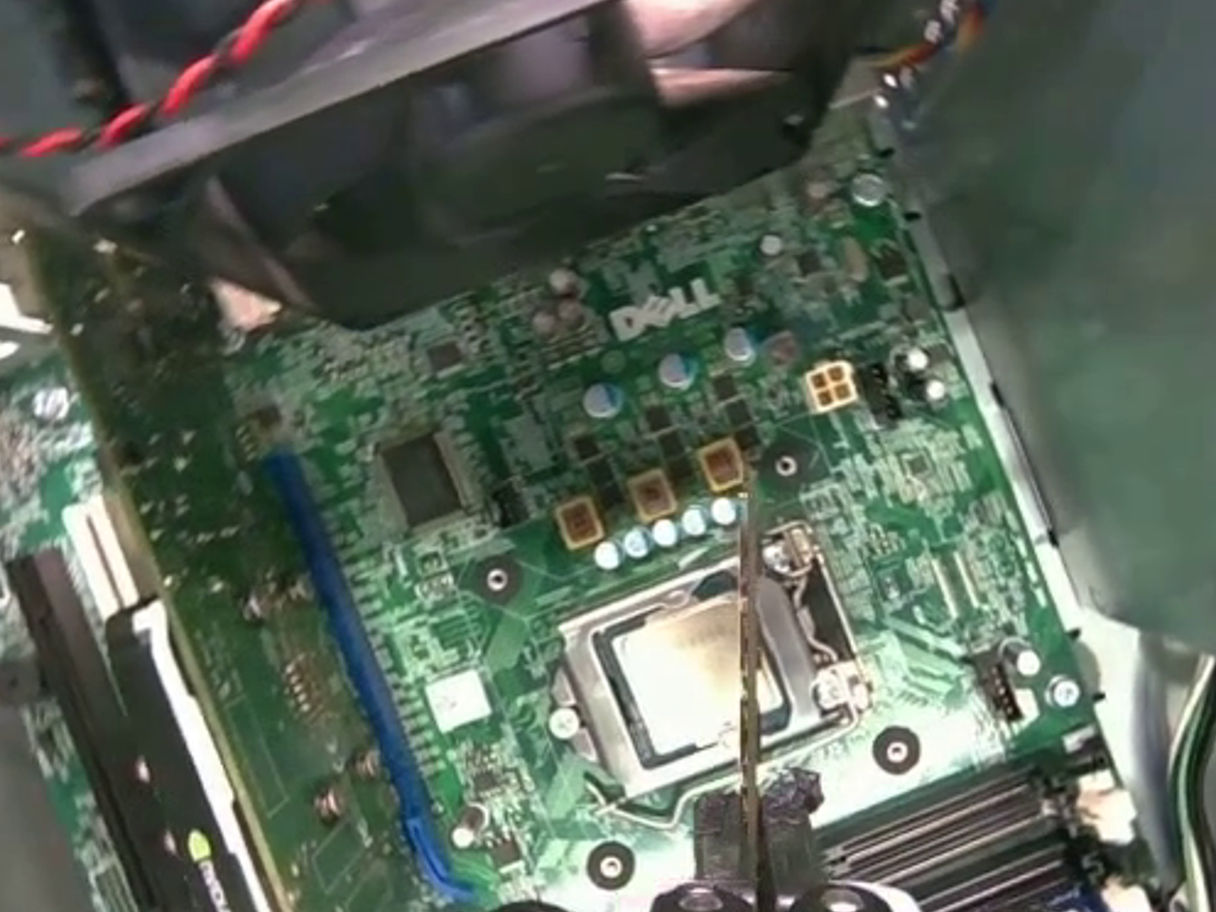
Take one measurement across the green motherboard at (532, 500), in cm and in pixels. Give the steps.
Real size ≈ 17.8 cm
Opposite edges: (171, 627), (954, 353)
Size in the image = √((954 − 171)² + (627 − 353)²) = 830 px
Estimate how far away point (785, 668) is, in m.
0.231
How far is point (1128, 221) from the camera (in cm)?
15.9
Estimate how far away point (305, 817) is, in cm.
17.7
